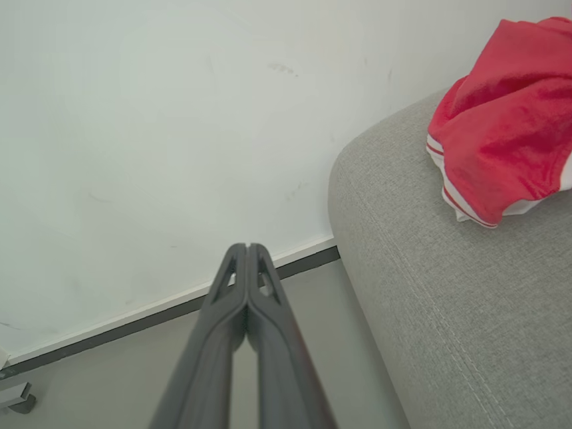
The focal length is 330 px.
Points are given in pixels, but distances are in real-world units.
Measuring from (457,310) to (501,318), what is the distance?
2.7 centimetres

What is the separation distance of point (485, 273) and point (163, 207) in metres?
0.56

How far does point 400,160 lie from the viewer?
35.3 cm

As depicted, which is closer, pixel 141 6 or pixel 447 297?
pixel 447 297

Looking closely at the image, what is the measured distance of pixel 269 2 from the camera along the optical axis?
0.48 metres

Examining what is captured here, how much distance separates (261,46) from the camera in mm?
509

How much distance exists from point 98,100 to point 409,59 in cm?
50.9

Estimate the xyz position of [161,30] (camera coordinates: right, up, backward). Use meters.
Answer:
(-0.188, 0.275, -0.478)

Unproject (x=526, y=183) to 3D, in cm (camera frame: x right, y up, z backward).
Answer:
(14.0, 1.8, -20.4)

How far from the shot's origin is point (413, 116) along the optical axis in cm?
40.6

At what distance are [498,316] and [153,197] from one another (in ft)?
1.89

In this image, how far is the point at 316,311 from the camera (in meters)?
0.67

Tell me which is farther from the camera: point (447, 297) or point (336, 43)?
point (336, 43)

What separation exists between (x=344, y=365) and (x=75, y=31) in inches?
26.92

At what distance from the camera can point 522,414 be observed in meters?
0.17

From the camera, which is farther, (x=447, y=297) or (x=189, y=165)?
(x=189, y=165)

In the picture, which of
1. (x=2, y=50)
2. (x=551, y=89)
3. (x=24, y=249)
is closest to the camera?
(x=551, y=89)

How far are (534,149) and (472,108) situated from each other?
0.07 metres

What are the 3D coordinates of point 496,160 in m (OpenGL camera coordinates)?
(0.127, 0.033, -0.212)

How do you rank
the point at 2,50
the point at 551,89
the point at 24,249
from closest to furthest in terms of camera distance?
the point at 551,89
the point at 2,50
the point at 24,249

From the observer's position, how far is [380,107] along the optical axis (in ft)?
1.92

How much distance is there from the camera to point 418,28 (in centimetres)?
52.5

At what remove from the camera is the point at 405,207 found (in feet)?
1.01
